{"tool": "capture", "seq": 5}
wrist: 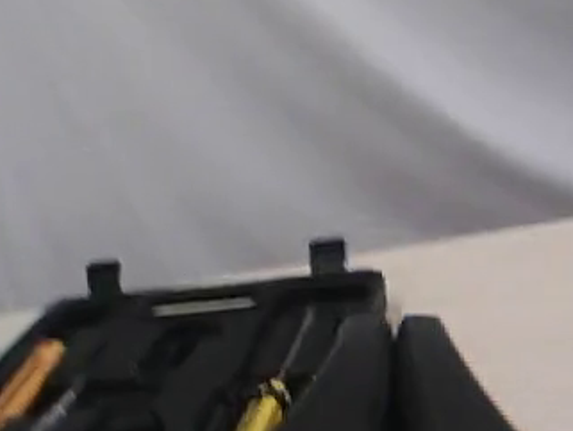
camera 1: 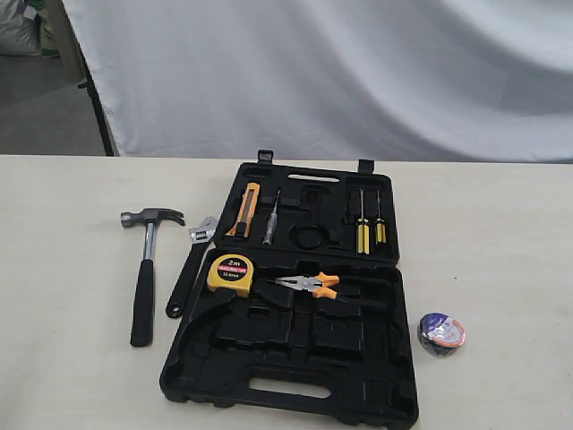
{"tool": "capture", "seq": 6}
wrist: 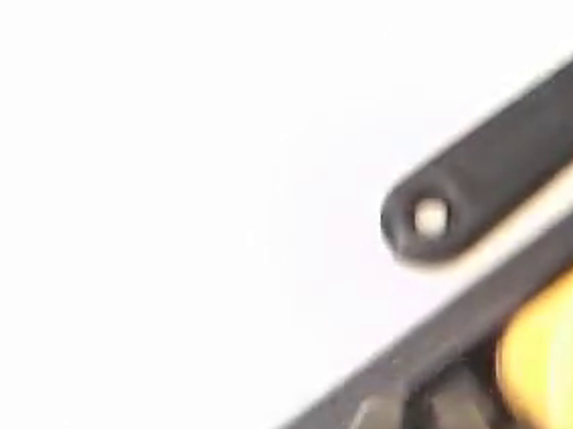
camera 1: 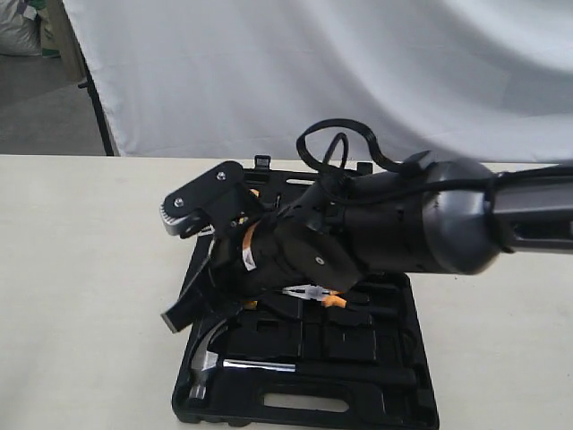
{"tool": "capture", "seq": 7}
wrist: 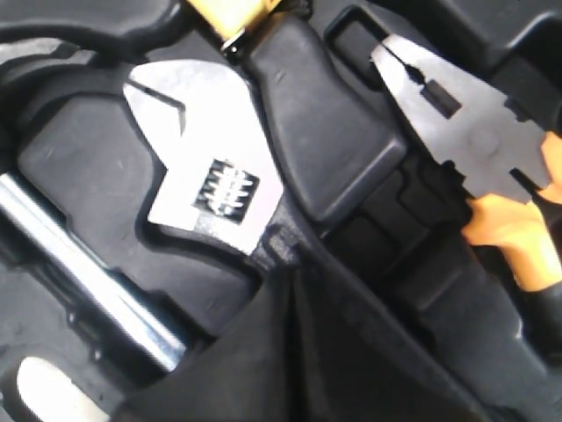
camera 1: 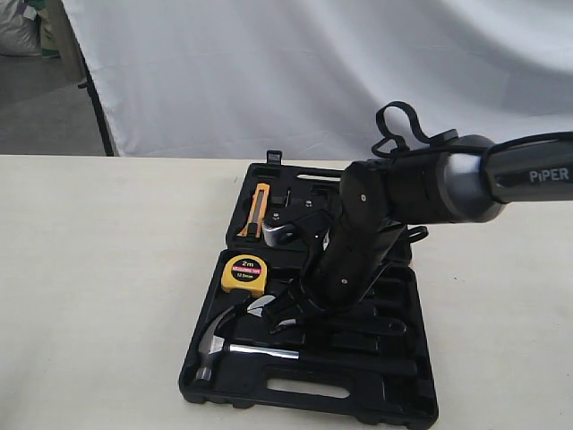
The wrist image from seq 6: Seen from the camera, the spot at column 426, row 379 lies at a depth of 22.1 cm.
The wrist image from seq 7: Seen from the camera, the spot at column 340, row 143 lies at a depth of 12.3 cm.
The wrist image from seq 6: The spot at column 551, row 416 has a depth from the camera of 21.0 cm.
